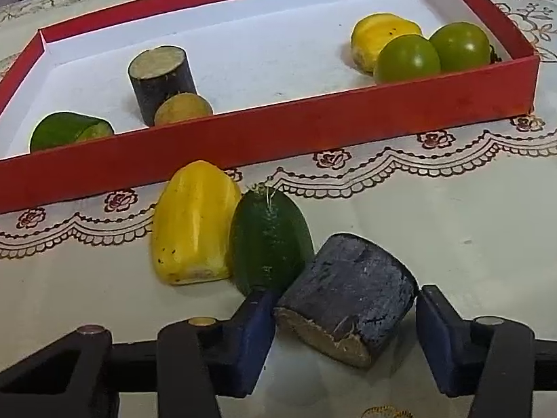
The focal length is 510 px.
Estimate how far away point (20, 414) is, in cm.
5.9
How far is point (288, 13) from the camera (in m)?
0.377
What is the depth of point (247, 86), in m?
0.300
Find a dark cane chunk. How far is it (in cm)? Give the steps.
Position in the image: (347, 309)
Edges: (303, 270), (395, 328)
Apparent size = √((395 − 303)² + (328 − 270)²) = 109 px
Physical size ≈ 3.2 cm
Depth = focal length × physical size ÷ apparent size = 510 × 3.2 ÷ 109 = 15.0 cm
